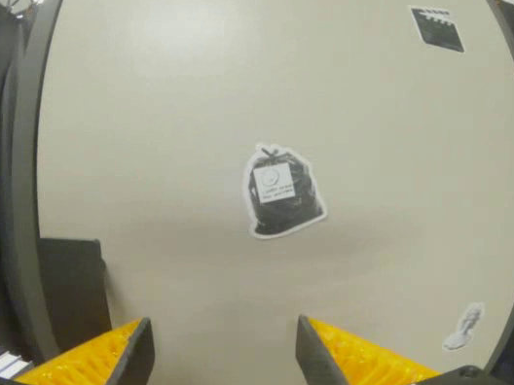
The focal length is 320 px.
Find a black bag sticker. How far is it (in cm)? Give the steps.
Location: (286, 204)
Edge pixels: (243, 195), (314, 181)
Size in the image = √((314 - 243)² + (195 - 181)²) = 72 px
Real size ≈ 3.0 cm
Distance = focal length · real size / size in the image = 320 · 3.0 / 72 = 13.3 cm
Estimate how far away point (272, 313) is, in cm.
12.9
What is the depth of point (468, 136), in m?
0.130
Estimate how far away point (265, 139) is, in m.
0.131
